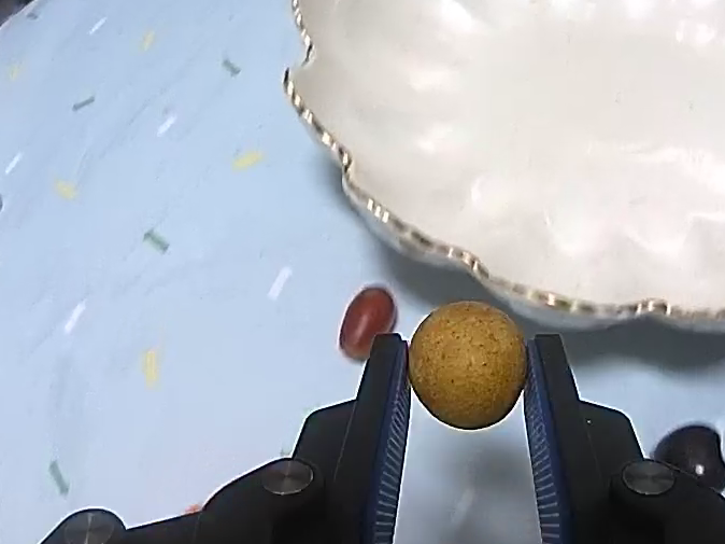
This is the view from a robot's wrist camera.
Hey, how wide's the small yellow-brown fruit seen at (464, 354)? Answer: 2.0 centimetres
Can you tell how far the small yellow-brown fruit seen at (464, 354) is from the camera? Answer: 10.9 centimetres
Let me check the distance from the white scalloped bowl seen at (620, 97) to the small yellow-brown fruit seen at (464, 354). Answer: 22.6 centimetres
which of the pale blue cloth and the white scalloped bowl does the camera see from farther away Answer: the white scalloped bowl
